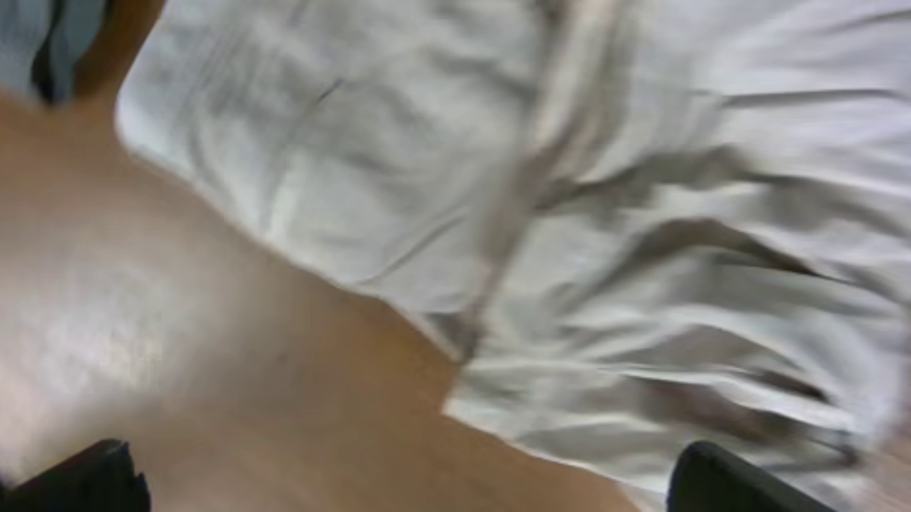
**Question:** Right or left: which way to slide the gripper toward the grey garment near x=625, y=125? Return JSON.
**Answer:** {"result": "right"}

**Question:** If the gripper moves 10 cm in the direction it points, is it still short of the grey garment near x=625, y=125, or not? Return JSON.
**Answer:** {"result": true}

